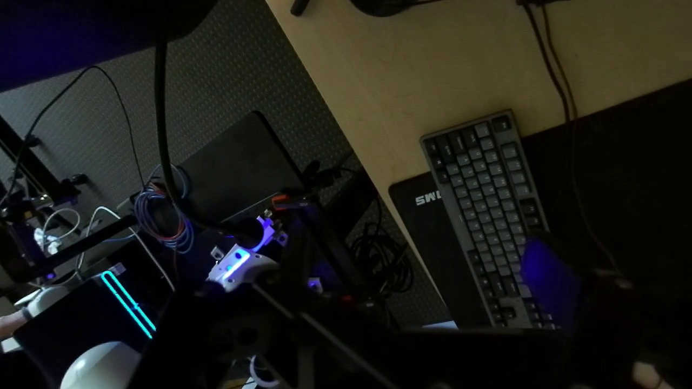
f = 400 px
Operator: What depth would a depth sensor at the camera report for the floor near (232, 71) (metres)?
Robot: 1.61 metres
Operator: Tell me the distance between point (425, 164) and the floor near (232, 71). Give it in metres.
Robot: 1.24 metres
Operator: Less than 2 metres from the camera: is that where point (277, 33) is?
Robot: yep
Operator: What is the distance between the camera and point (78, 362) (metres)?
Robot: 0.56 metres
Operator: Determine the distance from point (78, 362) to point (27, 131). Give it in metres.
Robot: 2.37 metres
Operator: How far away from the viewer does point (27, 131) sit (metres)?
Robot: 2.32 metres
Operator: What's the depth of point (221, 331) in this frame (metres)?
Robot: 0.10 metres
